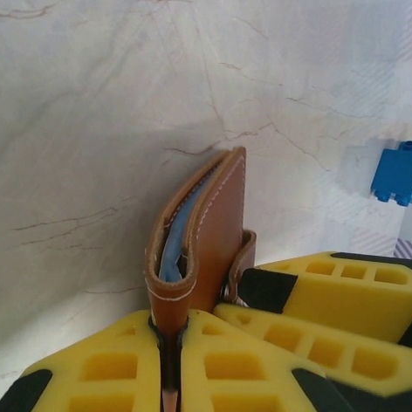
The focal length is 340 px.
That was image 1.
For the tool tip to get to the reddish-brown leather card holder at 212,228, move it 0.5 in right, 0.8 in up and 0.8 in forward.
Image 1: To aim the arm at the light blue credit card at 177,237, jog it 0.1 in right and 0.9 in up.
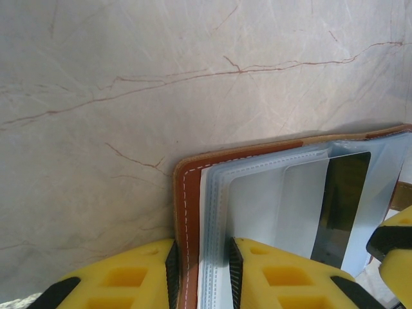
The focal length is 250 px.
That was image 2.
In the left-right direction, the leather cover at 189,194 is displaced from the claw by 0.2 in left.
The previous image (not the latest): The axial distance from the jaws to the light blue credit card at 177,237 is 0.4 in.
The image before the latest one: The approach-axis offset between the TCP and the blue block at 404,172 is 8.2 in.
